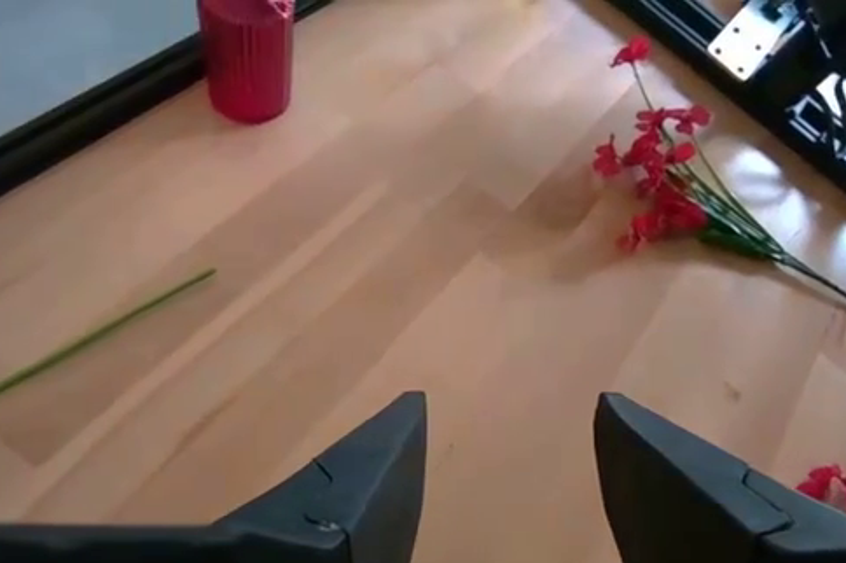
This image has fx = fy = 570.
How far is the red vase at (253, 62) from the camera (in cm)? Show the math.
Actual span ≈ 5.6 cm
Endpoints: (205, 62), (291, 62)
Apparent span = 291 - 205 = 86 px
Depth = focal length · actual span / apparent span = 570 · 5.6 / 86 = 37.1 cm
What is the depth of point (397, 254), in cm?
40.7
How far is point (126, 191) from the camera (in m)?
0.367
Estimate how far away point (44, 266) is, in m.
0.335
